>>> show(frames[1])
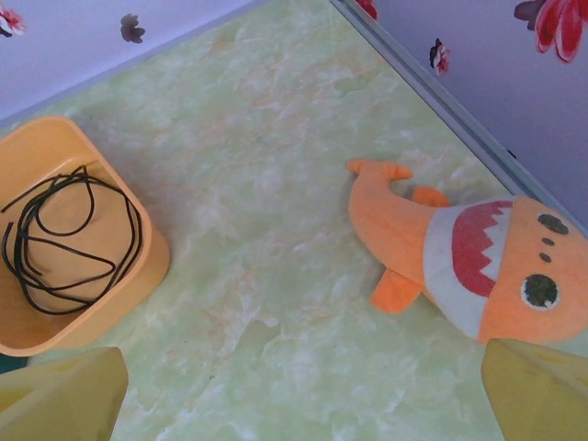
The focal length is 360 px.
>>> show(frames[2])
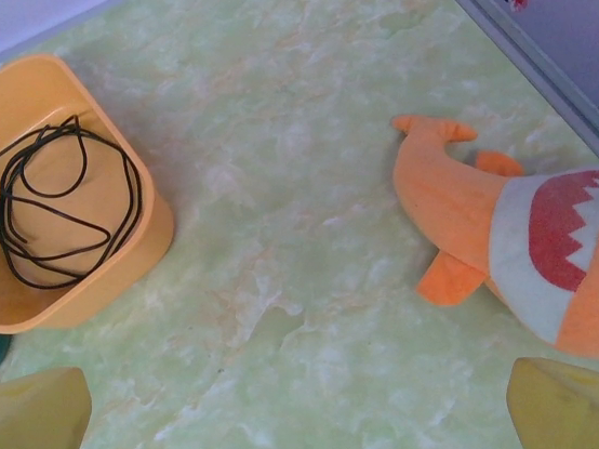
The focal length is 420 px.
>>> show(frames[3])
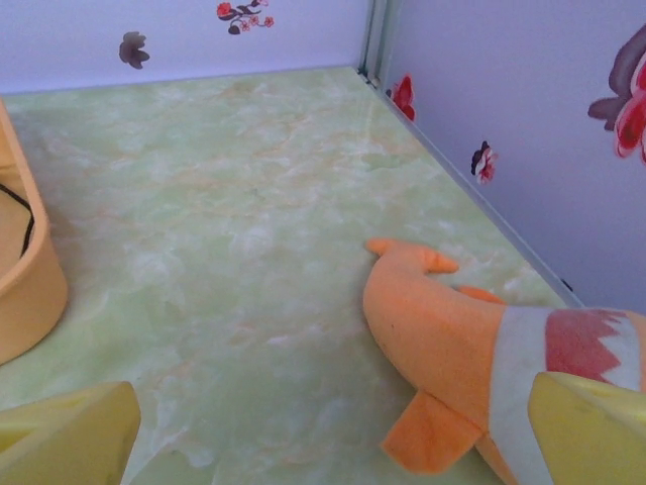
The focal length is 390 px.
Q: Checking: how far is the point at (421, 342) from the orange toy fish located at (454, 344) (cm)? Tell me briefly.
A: Roughly 1.7 centimeters in a straight line.
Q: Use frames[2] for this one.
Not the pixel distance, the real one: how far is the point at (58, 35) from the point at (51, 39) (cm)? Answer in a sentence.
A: My estimate is 1.0 centimeters.
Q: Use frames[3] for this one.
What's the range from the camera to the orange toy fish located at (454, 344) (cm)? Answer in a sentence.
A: The depth is 18.5 centimeters.
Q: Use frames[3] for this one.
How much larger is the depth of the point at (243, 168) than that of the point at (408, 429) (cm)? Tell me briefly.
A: Roughly 17.5 centimeters farther from the camera.
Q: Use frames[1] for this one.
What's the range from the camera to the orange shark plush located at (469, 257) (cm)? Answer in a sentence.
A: I'd estimate 24.9 centimeters.
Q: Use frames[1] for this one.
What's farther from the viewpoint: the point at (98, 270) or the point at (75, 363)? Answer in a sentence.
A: The point at (98, 270) is farther.
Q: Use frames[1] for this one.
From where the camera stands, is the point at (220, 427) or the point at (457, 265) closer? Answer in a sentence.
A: The point at (457, 265) is nearer the lens.
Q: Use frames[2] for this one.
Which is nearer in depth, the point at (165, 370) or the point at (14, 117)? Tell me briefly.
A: The point at (165, 370).
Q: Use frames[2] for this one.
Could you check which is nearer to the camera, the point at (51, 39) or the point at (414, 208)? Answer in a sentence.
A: The nearer one is the point at (414, 208).
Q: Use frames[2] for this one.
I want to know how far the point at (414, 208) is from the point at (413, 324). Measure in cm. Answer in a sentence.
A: That's roughly 8.4 centimeters.
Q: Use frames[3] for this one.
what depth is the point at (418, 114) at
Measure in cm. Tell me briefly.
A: About 52.7 centimeters from the camera.
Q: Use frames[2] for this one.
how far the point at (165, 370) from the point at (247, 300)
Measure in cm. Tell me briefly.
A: Around 8.2 centimeters.
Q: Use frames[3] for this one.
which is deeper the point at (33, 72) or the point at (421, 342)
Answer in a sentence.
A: The point at (33, 72) is farther.
